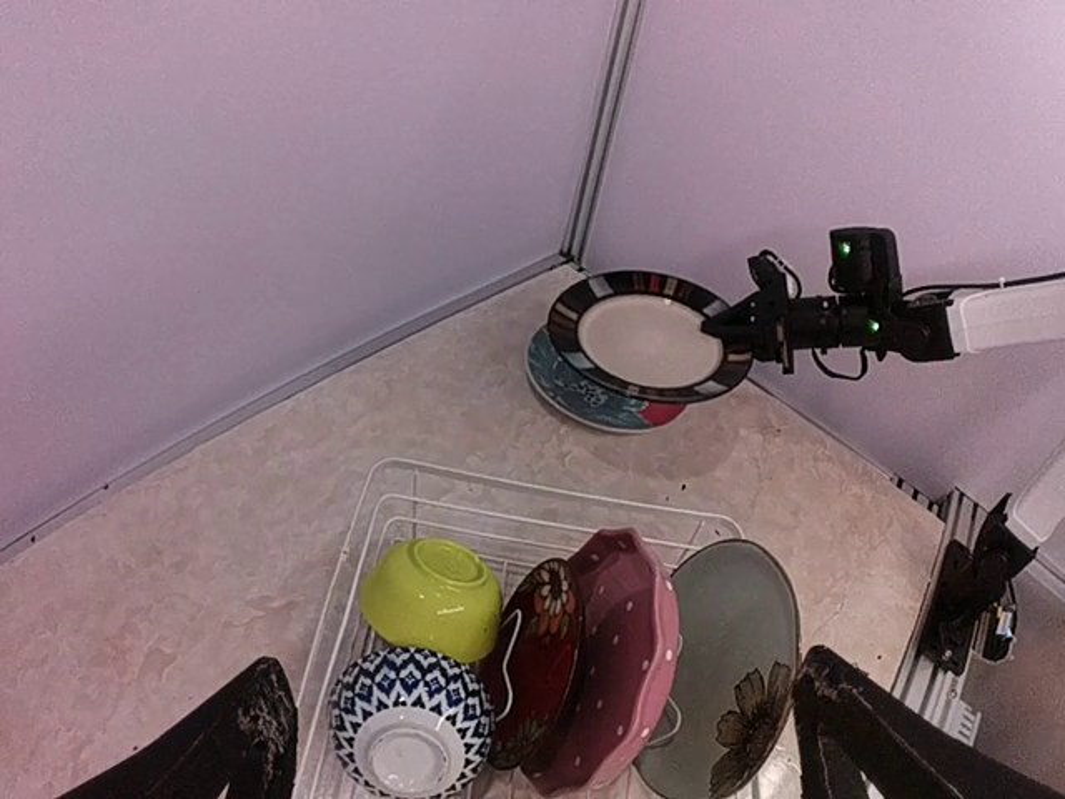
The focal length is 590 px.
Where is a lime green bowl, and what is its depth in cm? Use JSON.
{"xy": [430, 598], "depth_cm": 38.1}
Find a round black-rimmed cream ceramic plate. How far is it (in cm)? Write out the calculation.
Pixel: (623, 328)
Edge pixels: (551, 311), (752, 361)
Span in pixels = √((752 - 551)² + (361 - 311)²) = 207 px
Real span ≈ 22.1 cm
Distance from the camera = focal length · real span / span in pixels = 590 · 22.1 / 207 = 63.0 cm
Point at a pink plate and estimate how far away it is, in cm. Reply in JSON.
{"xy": [623, 583], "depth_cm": 36.4}
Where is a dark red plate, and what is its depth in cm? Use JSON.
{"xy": [534, 656], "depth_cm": 36.9}
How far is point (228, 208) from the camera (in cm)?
47.6
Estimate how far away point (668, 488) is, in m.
0.633
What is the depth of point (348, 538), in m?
0.521
